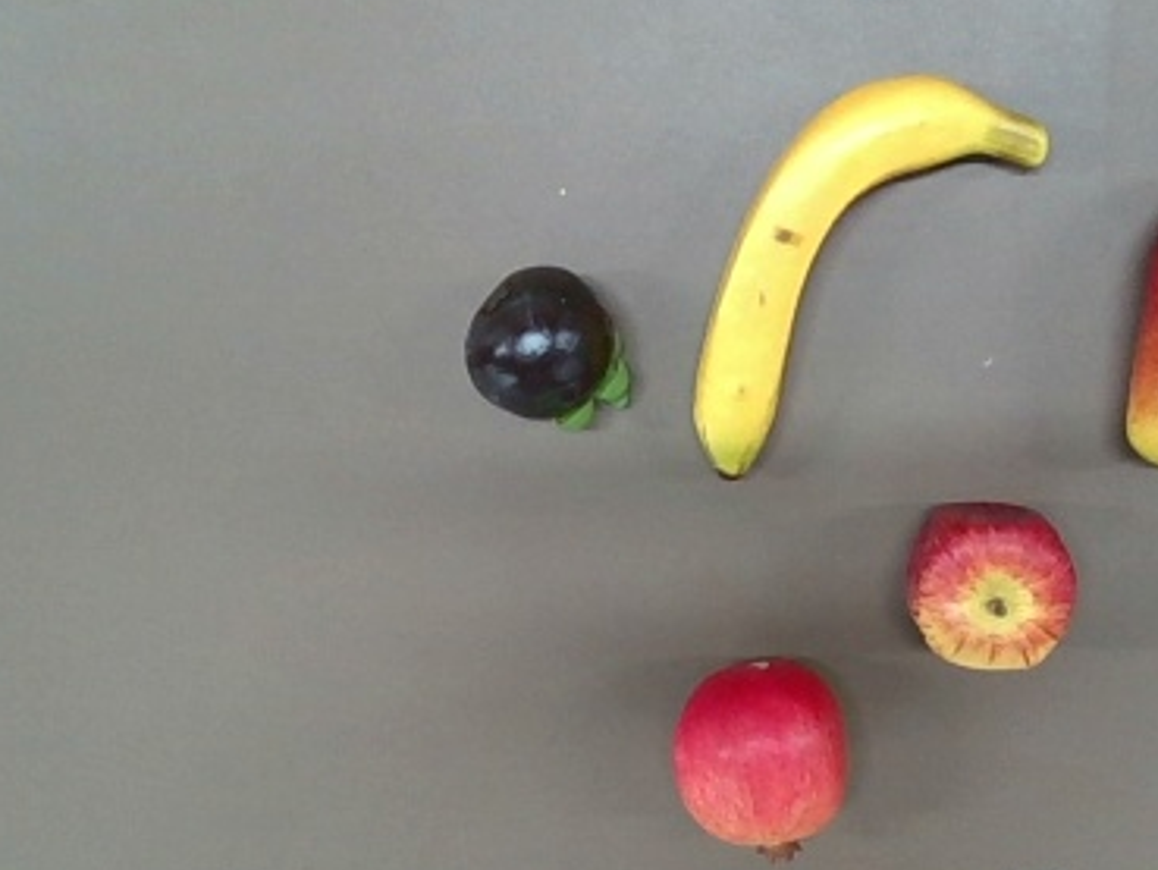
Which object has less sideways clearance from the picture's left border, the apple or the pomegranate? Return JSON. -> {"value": "the pomegranate"}
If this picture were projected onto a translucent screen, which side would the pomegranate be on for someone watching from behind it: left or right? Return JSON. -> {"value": "left"}
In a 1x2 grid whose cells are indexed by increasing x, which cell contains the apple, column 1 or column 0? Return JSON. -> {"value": "column 1"}
